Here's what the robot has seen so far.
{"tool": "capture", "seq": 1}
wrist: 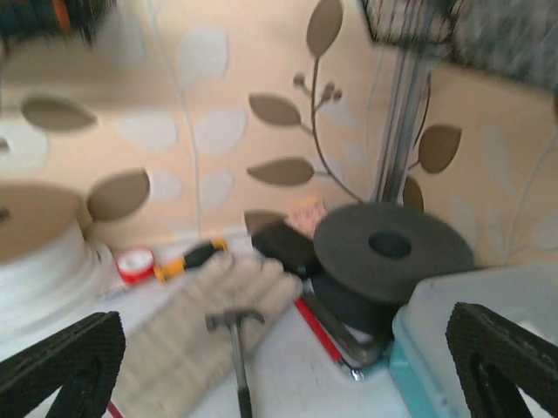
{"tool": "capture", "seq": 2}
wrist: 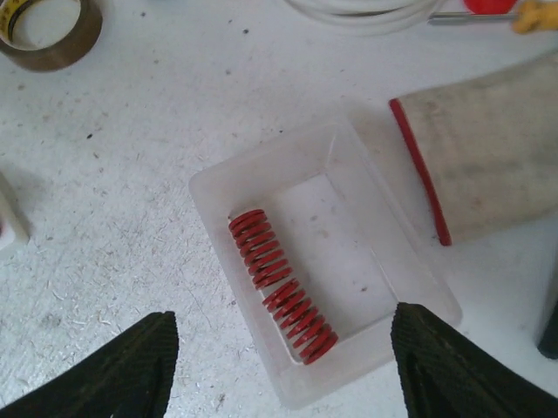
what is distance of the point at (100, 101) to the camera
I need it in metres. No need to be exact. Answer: 0.31 m.
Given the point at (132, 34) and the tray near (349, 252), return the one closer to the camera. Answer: The tray near (349, 252).
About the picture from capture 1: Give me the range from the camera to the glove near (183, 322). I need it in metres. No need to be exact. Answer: 0.40 m.
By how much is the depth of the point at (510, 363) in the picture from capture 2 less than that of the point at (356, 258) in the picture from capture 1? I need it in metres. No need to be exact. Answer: 0.18 m.
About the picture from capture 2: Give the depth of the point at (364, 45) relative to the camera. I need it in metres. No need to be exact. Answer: 0.31 m.
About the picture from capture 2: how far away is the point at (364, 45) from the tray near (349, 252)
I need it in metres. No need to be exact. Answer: 0.19 m.
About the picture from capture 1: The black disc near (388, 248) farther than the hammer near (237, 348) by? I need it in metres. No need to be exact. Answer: 0.10 m.
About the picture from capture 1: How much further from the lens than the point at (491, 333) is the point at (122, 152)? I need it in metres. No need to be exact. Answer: 0.39 m.
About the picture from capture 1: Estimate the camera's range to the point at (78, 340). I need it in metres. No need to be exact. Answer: 0.08 m.
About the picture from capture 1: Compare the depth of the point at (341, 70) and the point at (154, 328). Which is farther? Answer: The point at (341, 70).
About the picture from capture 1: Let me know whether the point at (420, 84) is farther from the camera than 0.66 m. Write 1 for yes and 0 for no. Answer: 0
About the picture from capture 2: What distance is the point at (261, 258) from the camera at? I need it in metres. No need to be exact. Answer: 0.24 m.
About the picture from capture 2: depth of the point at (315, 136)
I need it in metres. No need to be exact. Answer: 0.29 m.
